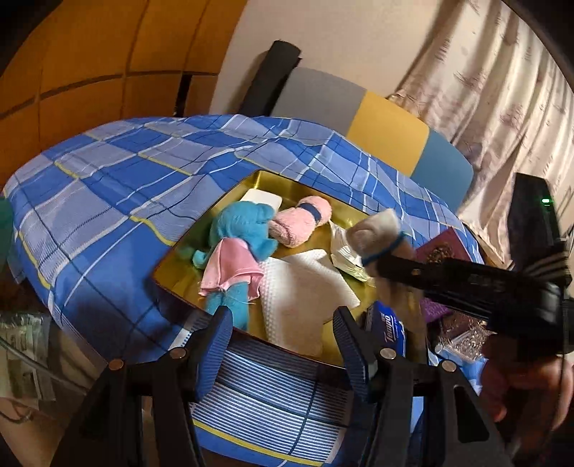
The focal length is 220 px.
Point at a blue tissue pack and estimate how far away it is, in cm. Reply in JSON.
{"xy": [389, 330], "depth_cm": 21.5}
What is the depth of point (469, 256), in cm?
21.1
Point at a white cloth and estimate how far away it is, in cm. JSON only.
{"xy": [305, 287], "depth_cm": 24.6}
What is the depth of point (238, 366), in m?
0.175
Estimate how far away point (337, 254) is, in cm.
28.2
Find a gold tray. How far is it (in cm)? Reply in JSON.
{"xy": [187, 283], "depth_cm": 21.7}
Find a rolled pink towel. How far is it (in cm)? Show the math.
Position in the image: (301, 219)
Endpoints: (293, 207), (309, 237)
Size in pixels = √((309 − 293)² + (237 − 207)²) = 34 px
Actual size ≈ 4.6 cm
Distance from the camera = focal length × actual size ÷ size in pixels = 220 × 4.6 ÷ 34 = 29.8 cm
